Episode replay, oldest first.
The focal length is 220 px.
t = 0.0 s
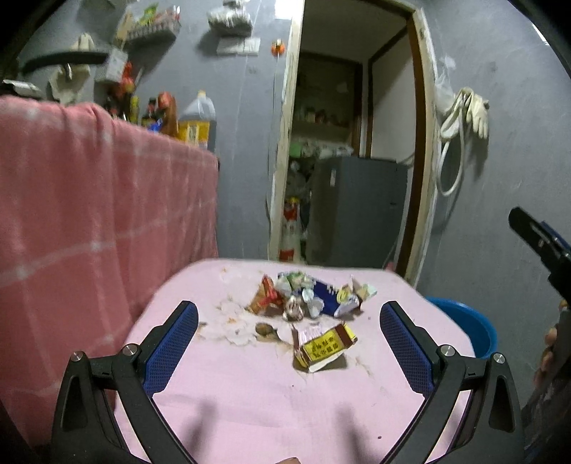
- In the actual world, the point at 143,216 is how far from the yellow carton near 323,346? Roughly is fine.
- 28 cm
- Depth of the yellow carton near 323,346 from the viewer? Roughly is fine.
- 18 cm
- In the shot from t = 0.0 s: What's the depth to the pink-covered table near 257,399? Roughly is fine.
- 15 cm
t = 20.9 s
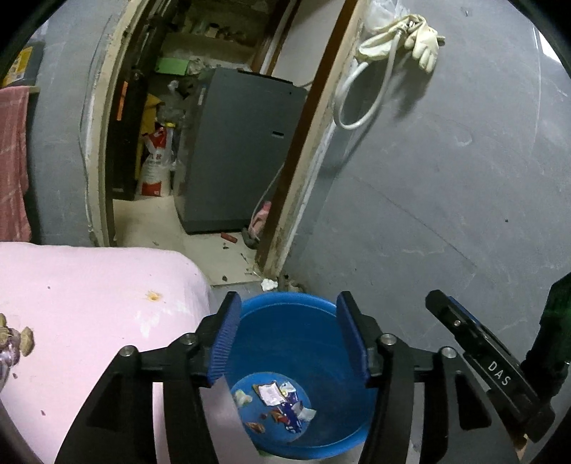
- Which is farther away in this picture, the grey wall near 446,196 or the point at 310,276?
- The point at 310,276
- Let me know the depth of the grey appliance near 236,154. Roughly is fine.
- 95 cm
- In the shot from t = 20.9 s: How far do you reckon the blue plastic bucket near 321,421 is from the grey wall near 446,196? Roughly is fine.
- 63 cm
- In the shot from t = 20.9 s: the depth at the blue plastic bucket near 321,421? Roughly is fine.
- 36 cm
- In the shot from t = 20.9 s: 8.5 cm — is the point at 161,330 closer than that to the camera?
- No
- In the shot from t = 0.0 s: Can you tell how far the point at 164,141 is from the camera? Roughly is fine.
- 28 cm
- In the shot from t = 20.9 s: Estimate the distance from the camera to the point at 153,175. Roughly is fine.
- 123 cm
